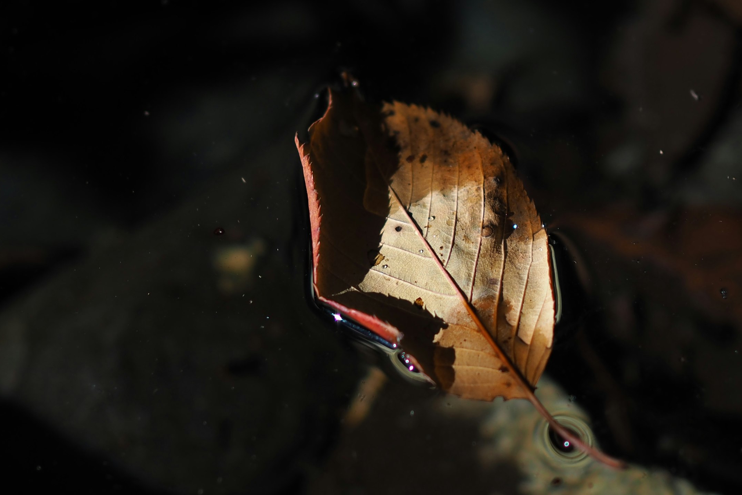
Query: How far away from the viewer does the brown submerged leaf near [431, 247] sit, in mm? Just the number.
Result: 182
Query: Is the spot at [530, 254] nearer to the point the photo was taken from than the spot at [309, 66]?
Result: Yep
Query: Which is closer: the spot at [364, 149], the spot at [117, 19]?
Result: spot at [364, 149]
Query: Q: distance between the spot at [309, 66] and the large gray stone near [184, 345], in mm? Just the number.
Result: 73
